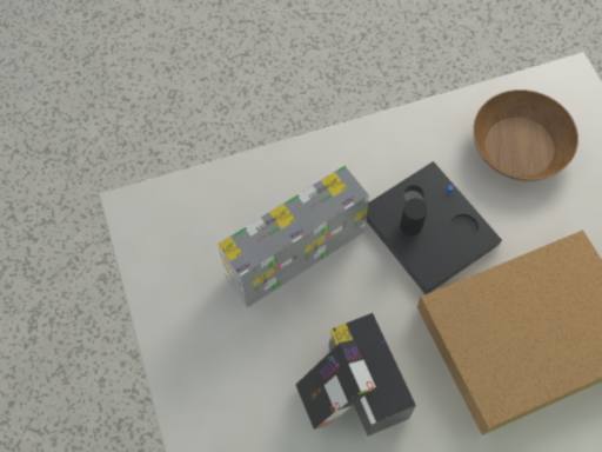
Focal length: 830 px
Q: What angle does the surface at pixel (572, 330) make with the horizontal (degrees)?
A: 0
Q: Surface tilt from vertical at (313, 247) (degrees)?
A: 0
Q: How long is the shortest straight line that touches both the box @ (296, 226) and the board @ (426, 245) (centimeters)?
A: 1.2
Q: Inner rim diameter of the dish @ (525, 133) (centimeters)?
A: 13.4
